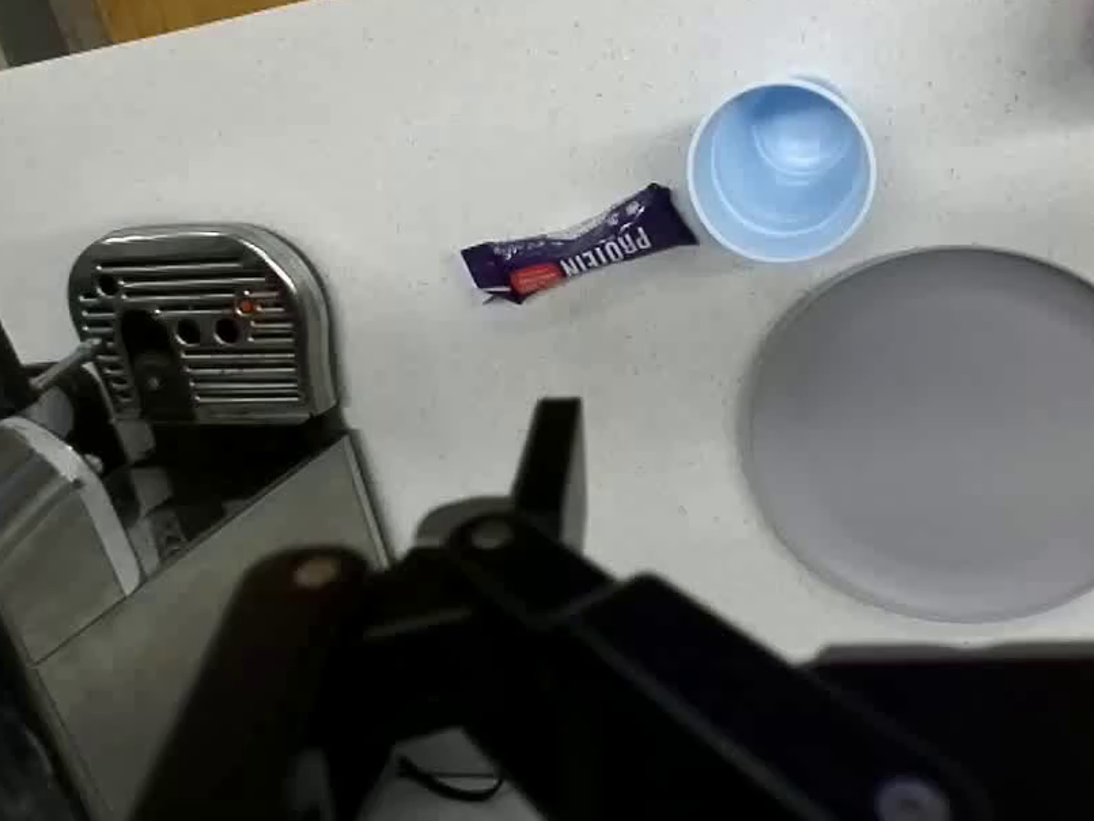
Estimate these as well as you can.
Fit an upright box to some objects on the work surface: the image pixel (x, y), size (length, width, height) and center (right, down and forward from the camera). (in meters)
1. light blue cup: [783, 170], [0.090, 0.084, 0.094], [0.131, -0.136, 0.527] m

